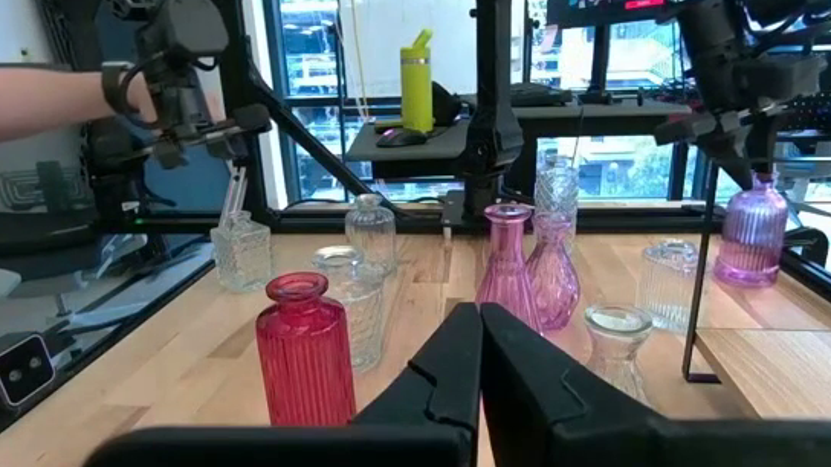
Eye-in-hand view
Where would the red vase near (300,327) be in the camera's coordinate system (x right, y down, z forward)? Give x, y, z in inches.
(-3.0, 1.9, 10.8)

